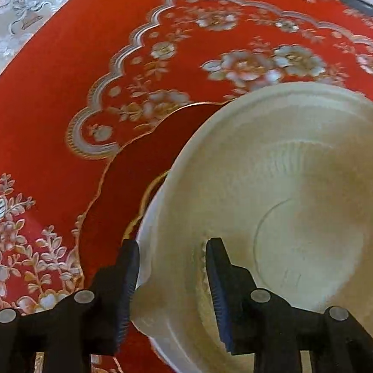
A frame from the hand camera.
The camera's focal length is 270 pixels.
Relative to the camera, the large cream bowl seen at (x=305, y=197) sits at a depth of 14 centimeters.
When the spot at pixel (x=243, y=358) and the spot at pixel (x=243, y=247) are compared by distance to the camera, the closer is the spot at pixel (x=243, y=358).
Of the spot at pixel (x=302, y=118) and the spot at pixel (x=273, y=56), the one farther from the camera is the spot at pixel (x=273, y=56).
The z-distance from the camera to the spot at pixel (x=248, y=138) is 12 centimeters.
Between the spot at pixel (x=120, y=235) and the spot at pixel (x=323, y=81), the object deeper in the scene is the spot at pixel (x=323, y=81).
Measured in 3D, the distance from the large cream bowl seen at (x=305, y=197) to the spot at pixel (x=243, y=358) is 9 centimeters.
